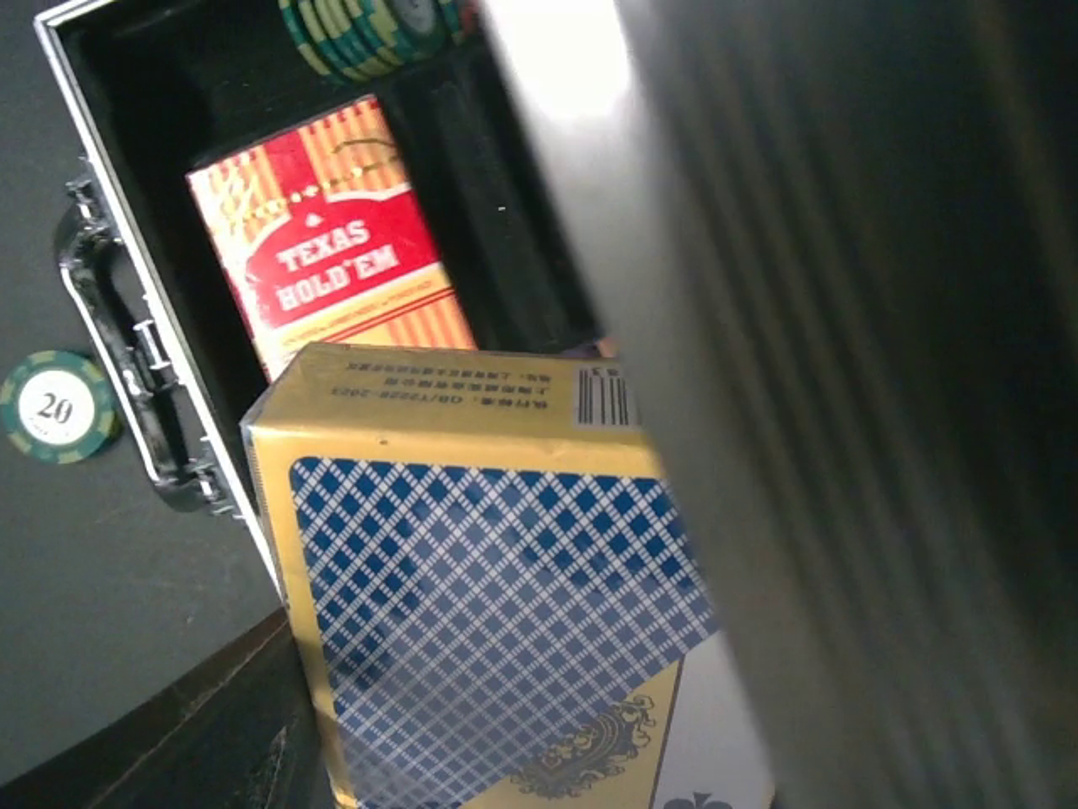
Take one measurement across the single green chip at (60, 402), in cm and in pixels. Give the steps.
Actual size ≈ 4.0 cm
Endpoints: (60, 351), (60, 464)
Size in the image = 464 - 351 = 113 px
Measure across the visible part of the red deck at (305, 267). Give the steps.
Actual size ≈ 6.4 cm
Endpoints: (235, 296), (422, 220)
Size in the image = √((422 - 235)² + (296 - 220)²) = 202 px
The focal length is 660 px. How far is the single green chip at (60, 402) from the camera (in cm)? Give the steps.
Distance from the camera = focal length · actual size / size in the image = 660 · 4.0 / 113 = 23.4 cm
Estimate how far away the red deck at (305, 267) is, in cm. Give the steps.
Distance from the camera = focal length · actual size / size in the image = 660 · 6.4 / 202 = 20.9 cm
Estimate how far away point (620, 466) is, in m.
0.064
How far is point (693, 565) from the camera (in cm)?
6.9
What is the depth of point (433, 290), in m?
0.205
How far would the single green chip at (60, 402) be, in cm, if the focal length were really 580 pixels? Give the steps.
Distance from the camera = focal length · actual size / size in the image = 580 · 4.0 / 113 = 20.5 cm
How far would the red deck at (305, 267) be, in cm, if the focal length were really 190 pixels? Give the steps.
Distance from the camera = focal length · actual size / size in the image = 190 · 6.4 / 202 = 6.0 cm
